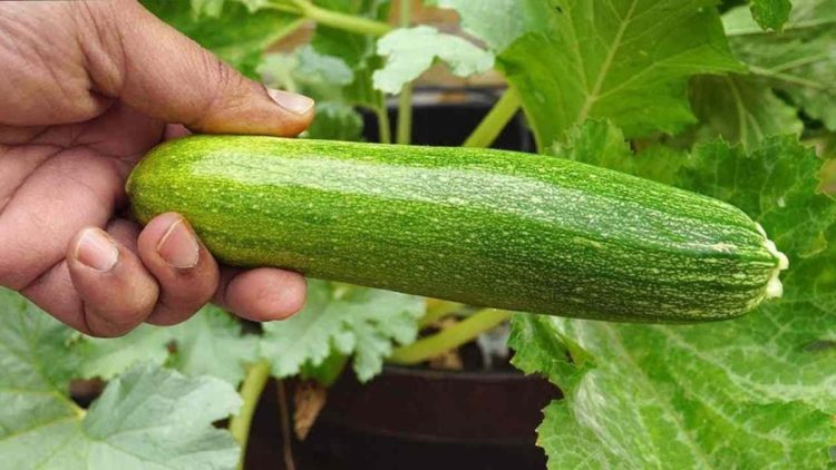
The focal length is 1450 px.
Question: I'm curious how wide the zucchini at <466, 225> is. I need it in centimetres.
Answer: Roughly 4.1 cm

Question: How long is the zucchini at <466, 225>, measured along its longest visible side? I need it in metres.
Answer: Roughly 0.175 m

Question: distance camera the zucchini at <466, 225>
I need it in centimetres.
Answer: Roughly 38.4 cm

